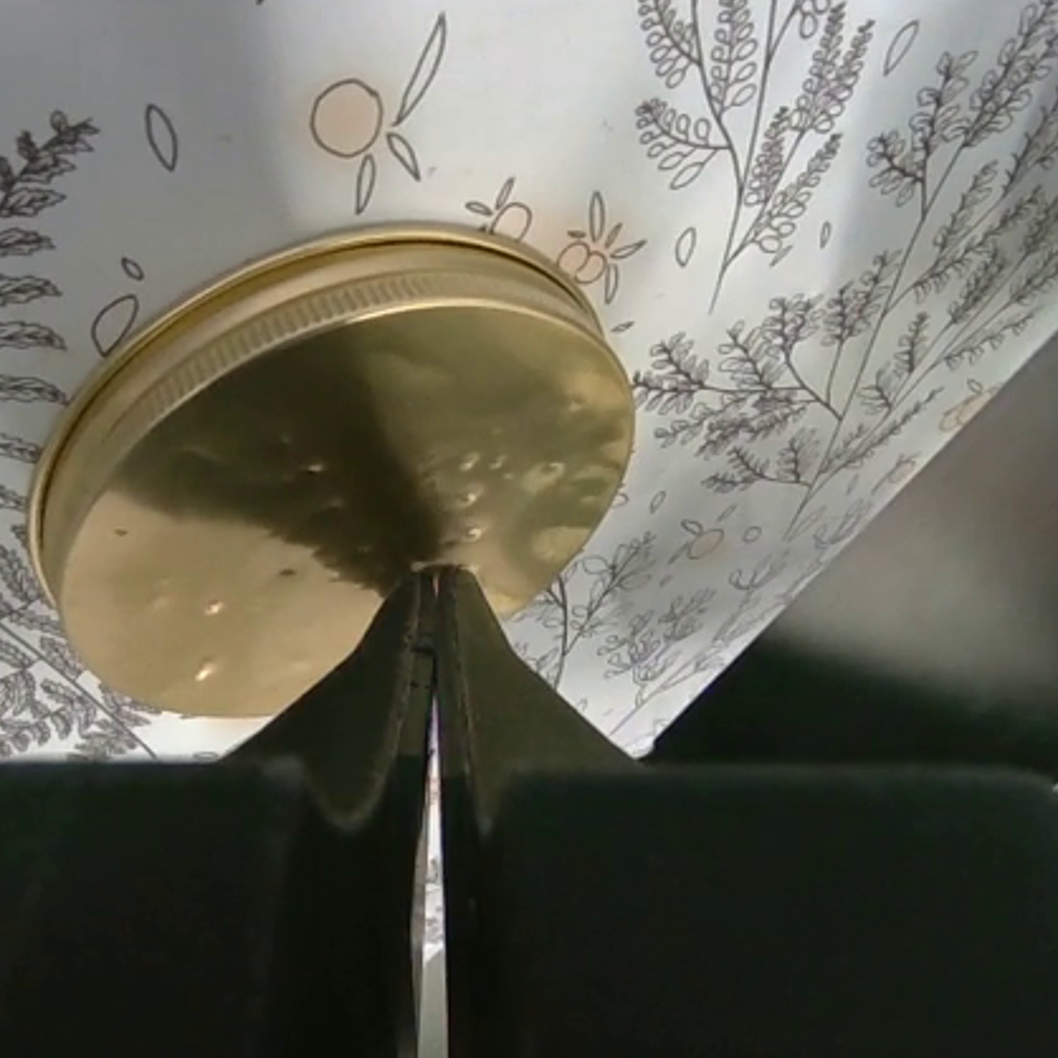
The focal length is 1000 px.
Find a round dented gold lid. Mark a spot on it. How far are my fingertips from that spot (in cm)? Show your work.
Where the fingertips would meet: pixel (437, 589), depth ≈ 14.9 cm
Round dented gold lid: pixel (385, 401), depth ≈ 11.8 cm
Forward = object depth − fingertip depth = 11.8 − 14.9 = -3.1 cm
Right of the fingertips ≈ -0.6 cm
Down from the fingertips ≈ -2.6 cm
Distance = √(forward² + right² + down²) = √((-3.1)² + (-0.6)² + (-2.6)²) = 4.1 cm
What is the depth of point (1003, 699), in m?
0.09
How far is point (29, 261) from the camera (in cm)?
9.8
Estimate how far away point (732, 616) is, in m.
0.24
